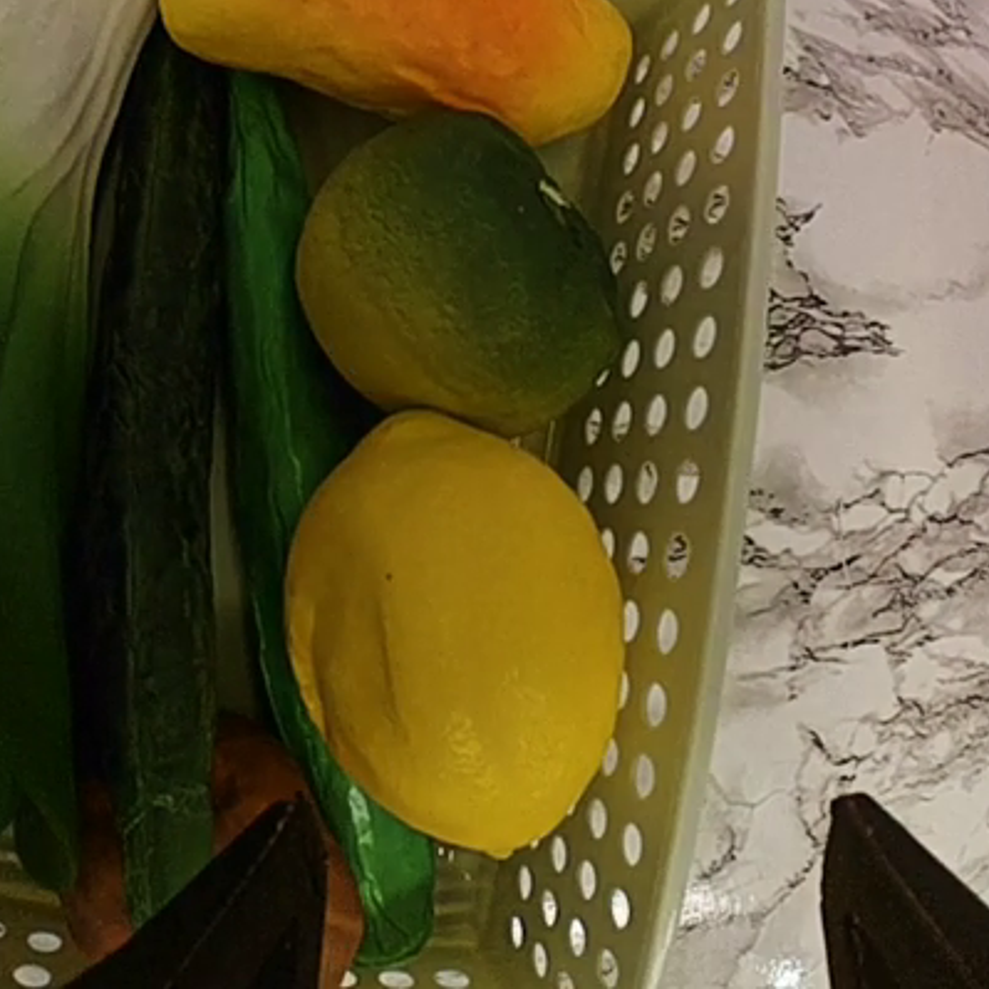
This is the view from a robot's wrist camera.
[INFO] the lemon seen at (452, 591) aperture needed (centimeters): 7.1
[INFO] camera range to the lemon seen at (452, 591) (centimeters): 13.8
